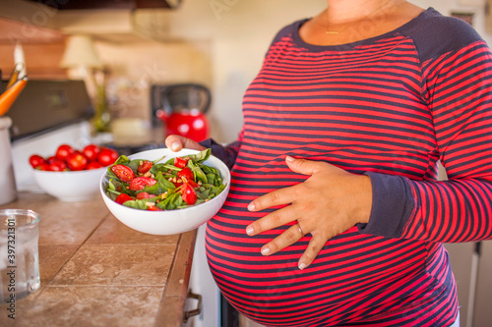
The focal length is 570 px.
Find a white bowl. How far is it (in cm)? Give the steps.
Location: (168, 216)
Endpoints: (112, 213), (228, 189)
Apparent size = √((228 − 112)² + (213 − 189)²) = 118 px
Real size ≈ 16.1 cm
Depth = focal length × real size / apparent size = 570 × 16.1 / 118 = 77.8 cm
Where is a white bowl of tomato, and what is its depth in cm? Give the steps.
Location: (165, 190)
Endpoints: (101, 194), (229, 185)
Apparent size = √((229 − 101)² + (194 − 185)²) = 128 px
Real size ≈ 18.5 cm
Depth = focal length × real size / apparent size = 570 × 18.5 / 128 = 82.4 cm
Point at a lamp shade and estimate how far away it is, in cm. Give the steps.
Location: (80, 53)
Endpoints: (65, 48), (101, 62)
Apparent size = √((101 − 65)² + (62 − 48)²) = 39 px
Real size ≈ 13.6 cm
Depth = focal length × real size / apparent size = 570 × 13.6 / 39 = 198.8 cm
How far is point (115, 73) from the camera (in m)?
2.40
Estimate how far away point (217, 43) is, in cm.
243.4
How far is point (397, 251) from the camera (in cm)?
82.3
